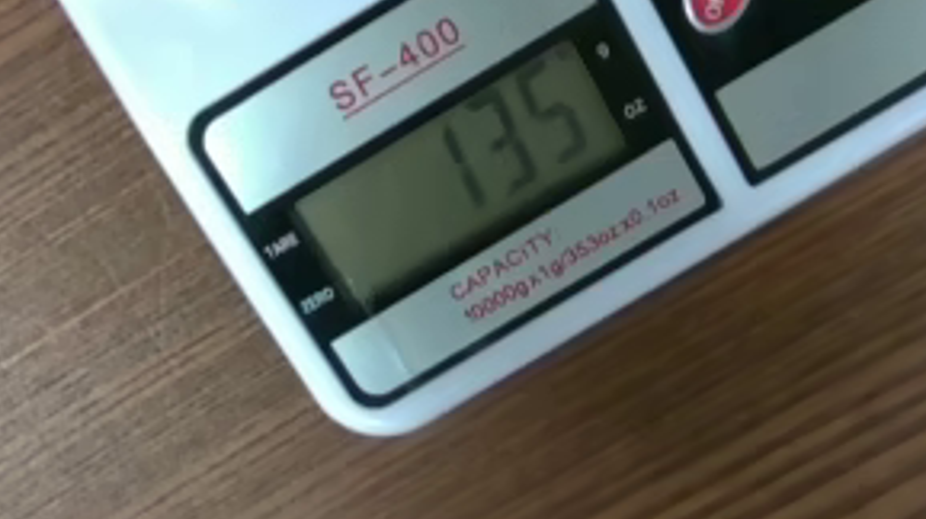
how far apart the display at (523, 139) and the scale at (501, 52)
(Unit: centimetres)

Around 1.4 cm.

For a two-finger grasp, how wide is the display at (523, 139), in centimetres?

Around 2.1 cm.

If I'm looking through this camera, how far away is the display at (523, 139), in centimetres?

Around 16.4 cm.

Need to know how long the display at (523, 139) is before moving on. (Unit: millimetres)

Around 50 mm.

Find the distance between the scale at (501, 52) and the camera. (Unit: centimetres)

Around 16.1 cm.

